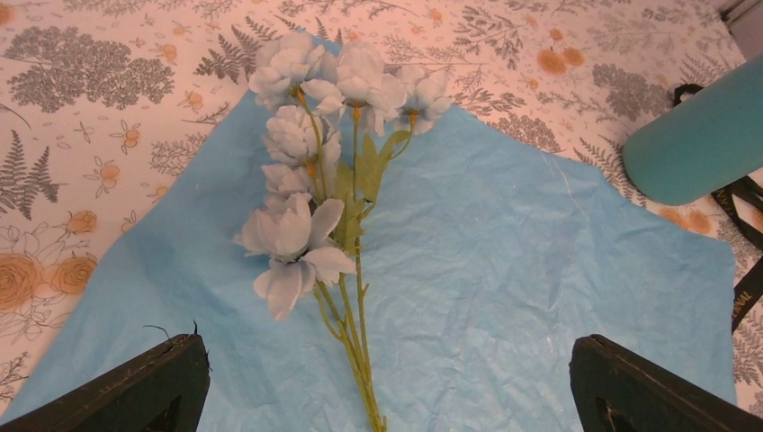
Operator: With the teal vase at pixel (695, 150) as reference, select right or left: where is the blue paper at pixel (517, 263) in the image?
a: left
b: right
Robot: a
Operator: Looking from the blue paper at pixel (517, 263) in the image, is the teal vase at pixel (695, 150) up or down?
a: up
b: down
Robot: a
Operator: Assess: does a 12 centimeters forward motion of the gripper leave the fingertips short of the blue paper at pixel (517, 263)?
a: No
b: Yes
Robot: b
